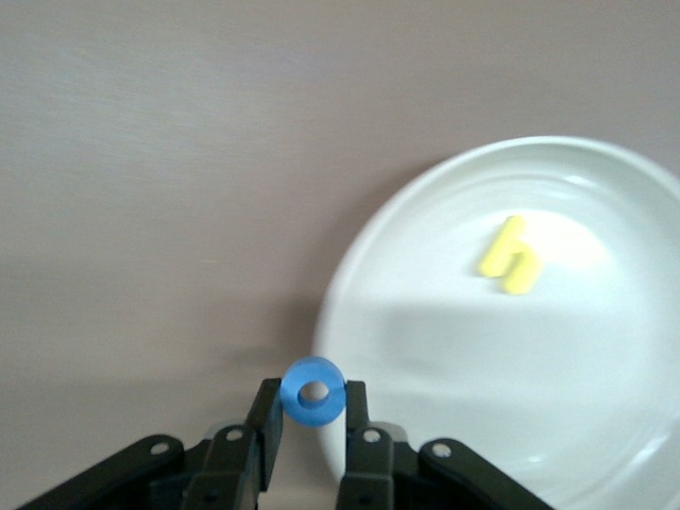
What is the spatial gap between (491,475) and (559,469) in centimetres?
14.2

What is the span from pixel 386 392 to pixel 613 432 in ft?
0.40

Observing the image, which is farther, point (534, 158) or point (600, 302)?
point (600, 302)

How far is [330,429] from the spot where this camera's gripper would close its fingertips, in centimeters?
2.0

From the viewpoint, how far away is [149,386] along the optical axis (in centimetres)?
18.7

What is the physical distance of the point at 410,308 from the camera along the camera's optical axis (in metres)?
0.19

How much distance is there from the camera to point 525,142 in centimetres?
16.9

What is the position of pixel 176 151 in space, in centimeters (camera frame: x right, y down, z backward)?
(-7.3, -4.6, -18.0)

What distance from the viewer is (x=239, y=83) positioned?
181mm

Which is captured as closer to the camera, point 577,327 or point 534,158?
point 534,158

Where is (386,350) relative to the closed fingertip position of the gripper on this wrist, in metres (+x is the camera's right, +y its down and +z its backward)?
(0.031, -0.016, -0.028)

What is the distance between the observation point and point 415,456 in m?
0.12

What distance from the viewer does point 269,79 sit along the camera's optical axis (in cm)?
18.2

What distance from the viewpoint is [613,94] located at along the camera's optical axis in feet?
0.66

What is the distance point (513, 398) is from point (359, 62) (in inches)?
6.99

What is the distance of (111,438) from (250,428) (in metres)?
0.11

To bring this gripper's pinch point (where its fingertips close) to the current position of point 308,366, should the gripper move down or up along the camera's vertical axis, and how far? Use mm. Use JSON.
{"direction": "up", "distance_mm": 20}

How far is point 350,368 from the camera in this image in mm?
185

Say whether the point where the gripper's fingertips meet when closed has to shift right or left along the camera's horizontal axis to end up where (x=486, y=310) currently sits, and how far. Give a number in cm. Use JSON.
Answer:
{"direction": "right", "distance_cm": 8.0}

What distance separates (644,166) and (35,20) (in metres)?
0.27

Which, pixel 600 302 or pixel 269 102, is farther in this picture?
pixel 600 302

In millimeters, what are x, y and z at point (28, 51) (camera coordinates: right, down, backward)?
(-132, -86, -171)

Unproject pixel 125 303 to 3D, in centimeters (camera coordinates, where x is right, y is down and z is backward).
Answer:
(-9.7, 2.1, -18.3)

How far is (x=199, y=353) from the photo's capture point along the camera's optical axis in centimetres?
18.8

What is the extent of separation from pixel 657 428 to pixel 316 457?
0.17m
